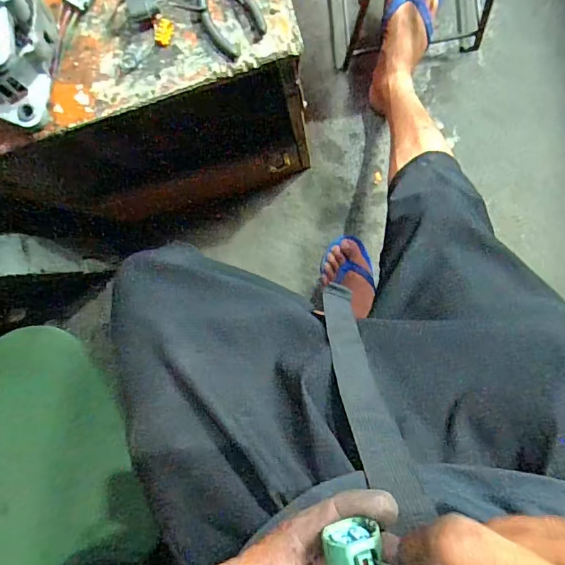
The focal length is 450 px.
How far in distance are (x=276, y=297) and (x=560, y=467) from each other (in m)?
0.276

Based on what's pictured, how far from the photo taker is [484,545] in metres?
0.136

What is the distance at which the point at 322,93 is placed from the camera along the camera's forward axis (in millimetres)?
948

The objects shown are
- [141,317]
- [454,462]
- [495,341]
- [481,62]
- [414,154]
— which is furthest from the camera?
[481,62]

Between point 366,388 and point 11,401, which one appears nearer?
point 366,388

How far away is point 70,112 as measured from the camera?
1.581ft

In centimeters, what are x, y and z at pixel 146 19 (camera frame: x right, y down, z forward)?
(-13.7, -26.6, 46.7)

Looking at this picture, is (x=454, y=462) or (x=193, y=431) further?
(x=193, y=431)

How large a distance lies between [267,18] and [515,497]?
0.462 meters

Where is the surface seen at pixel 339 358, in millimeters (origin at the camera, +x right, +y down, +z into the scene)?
(47, 62, 371)

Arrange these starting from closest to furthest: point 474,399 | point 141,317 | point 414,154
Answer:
point 474,399
point 141,317
point 414,154

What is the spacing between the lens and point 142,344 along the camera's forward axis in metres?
0.445

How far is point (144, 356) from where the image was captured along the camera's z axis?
435mm

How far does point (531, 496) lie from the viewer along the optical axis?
0.902 feet

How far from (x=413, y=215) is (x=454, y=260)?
7.9 cm

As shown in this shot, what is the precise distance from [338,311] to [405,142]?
40.8cm

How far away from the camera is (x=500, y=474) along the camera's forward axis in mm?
289

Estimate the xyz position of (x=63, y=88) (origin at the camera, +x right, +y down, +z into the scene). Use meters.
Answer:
(-0.231, -0.204, 0.482)

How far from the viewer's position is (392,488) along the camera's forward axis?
281mm

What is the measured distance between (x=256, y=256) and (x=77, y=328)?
44.5 cm

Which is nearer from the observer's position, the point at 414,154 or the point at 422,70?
the point at 414,154

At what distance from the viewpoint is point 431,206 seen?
0.502 m

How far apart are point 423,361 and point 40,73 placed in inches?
17.43
